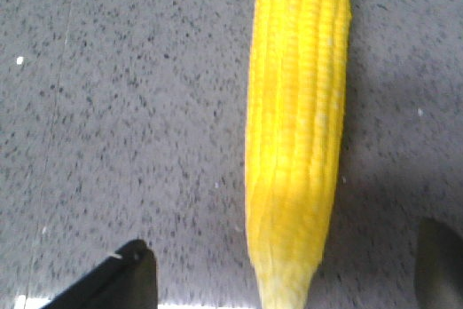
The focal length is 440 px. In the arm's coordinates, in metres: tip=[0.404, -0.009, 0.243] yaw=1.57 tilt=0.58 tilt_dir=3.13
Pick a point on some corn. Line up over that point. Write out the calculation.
Corn: at (296, 122)
Going straight down, the gripper lands at: (291, 260)
Offset right in the picture ≈ 0.004 m
Offset up in the picture ≈ 0.062 m
Picture right, in the arm's axes = (cos(yaw), sin(yaw)) = (cos(1.57), sin(1.57)) = (0.001, 1.000)
Picture up, in the arm's axes = (-sin(yaw), cos(yaw)) = (-1.000, 0.001)
Move = offset right × picture right + offset up × picture up = 0.004 × (0.001, 1.000) + 0.062 × (-1.000, 0.001) = (-0.062, 0.004) m
Goal = tip + move = (0.404, -0.009) + (-0.062, 0.004) = (0.342, -0.005) m
Length of the move = √((-0.062)² + 0.004²) = 0.062 m
Lined up to begin with (within 0.02 m)? 0.062 ≥ 0.02, so no
